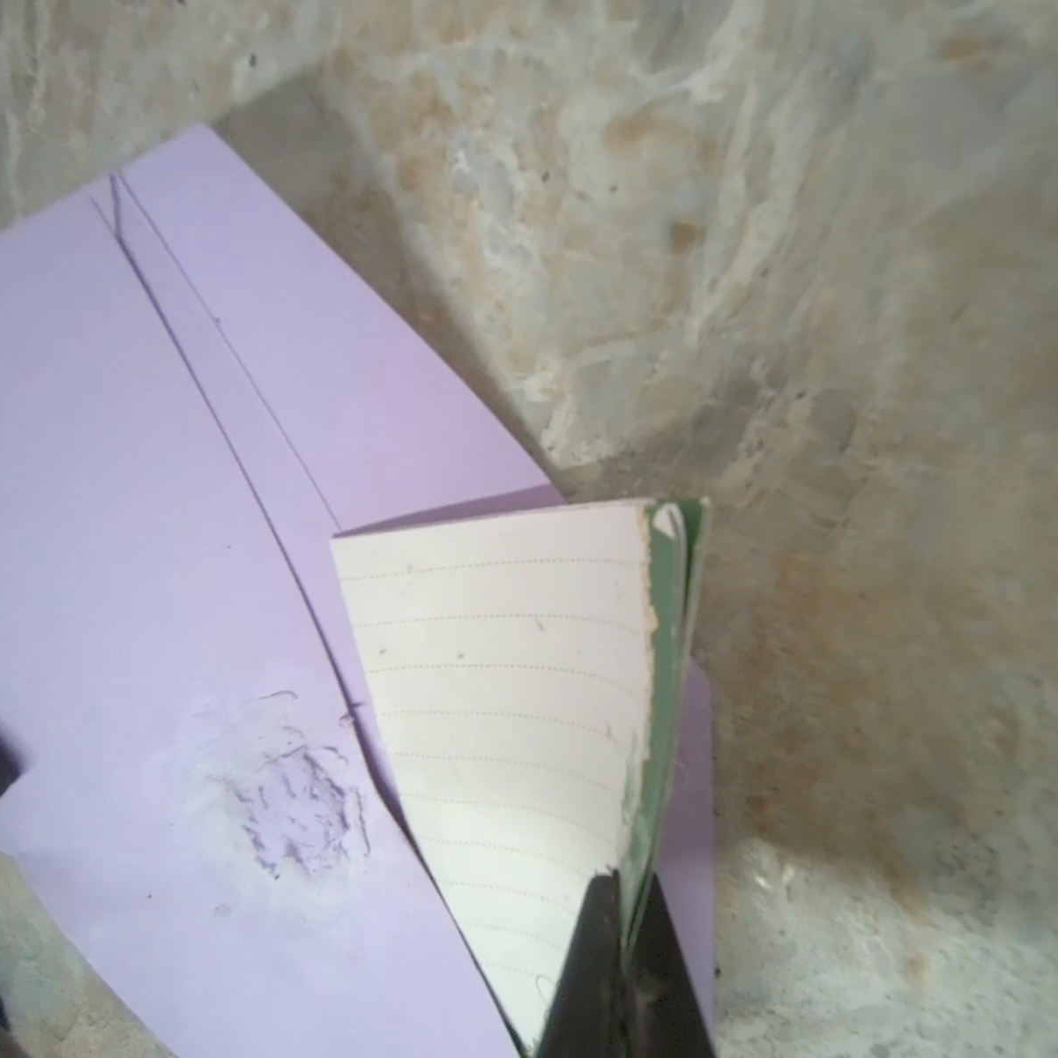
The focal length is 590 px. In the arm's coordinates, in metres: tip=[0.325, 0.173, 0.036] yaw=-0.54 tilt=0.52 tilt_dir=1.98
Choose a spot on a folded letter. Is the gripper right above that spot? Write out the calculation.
Folded letter: pixel (497, 723)
Going straight down, the gripper lands at: (651, 831)
Offset right in the picture ≈ -0.026 m
Offset up in the picture ≈ 0.020 m
Picture right, in the arm's axes = (cos(yaw), sin(yaw)) = (cos(-0.54), sin(-0.54)) = (0.858, -0.514)
Picture up, in the arm's axes = (-sin(yaw), cos(yaw)) = (0.514, 0.858)
Move = offset right × picture right + offset up × picture up = -0.026 × (0.858, -0.514) + 0.020 × (0.514, 0.858) = (-0.012, 0.031) m
Goal = tip + move = (0.325, 0.173) + (-0.012, 0.031) = (0.313, 0.204) m
Length of the move = √((-0.012)² + 0.031²) = 0.033 m
Lined up (within 0.02 m)? 0.033 ≥ 0.02, so no
